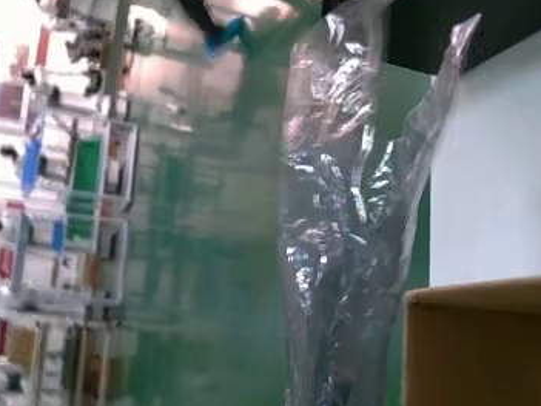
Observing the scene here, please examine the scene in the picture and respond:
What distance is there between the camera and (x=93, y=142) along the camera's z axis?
243.25 inches

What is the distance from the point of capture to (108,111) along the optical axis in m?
6.310

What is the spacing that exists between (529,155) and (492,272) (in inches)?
4.53

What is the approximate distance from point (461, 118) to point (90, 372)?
5.886 meters

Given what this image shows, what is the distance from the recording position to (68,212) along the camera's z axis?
6083 mm

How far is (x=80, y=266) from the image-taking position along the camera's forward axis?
624.3cm

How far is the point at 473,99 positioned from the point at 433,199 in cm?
11.5

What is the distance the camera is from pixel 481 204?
60.4 centimetres

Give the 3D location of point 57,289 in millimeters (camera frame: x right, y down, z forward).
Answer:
(-2155, 880, 6136)

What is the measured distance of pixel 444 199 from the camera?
0.655m

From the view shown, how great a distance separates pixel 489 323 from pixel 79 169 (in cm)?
602.2

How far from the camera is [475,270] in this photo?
59.4 centimetres

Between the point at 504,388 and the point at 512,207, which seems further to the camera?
the point at 512,207

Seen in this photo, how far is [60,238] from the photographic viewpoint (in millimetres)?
6116

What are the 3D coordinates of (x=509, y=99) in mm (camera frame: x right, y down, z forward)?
(235, -101, 593)

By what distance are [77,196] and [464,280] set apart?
5.877 meters

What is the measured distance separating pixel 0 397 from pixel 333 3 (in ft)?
22.010

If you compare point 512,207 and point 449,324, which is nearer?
point 449,324

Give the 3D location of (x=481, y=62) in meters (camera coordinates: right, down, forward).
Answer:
(0.221, -0.146, 0.636)

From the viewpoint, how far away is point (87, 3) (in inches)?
178.90
